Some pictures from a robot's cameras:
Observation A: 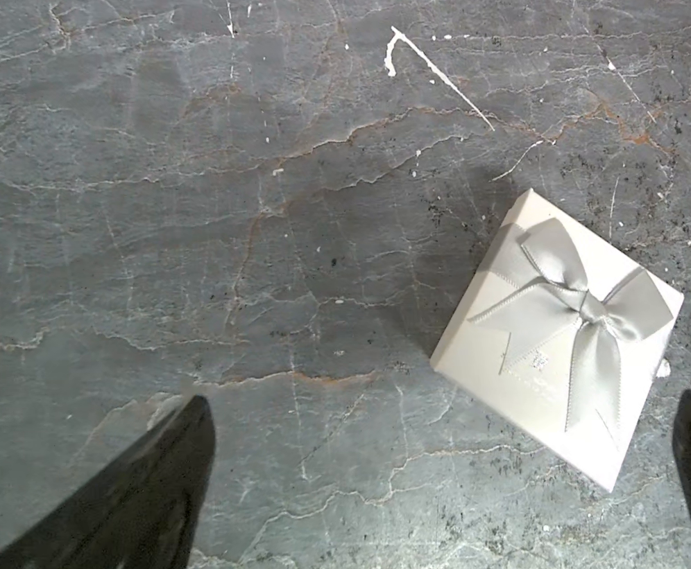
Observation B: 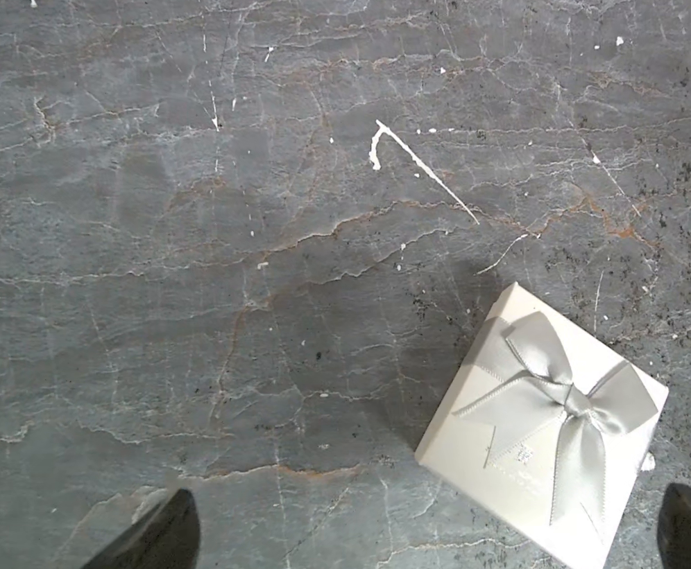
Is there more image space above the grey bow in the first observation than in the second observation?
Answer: no
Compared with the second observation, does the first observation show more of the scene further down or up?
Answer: down
